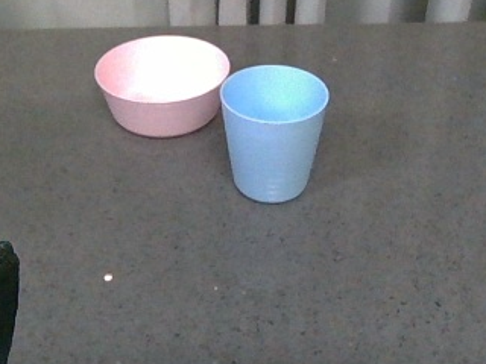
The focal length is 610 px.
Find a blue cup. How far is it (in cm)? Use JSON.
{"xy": [274, 105], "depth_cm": 47.2}
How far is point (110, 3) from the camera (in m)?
0.711
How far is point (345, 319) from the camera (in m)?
0.366
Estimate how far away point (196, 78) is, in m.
0.589
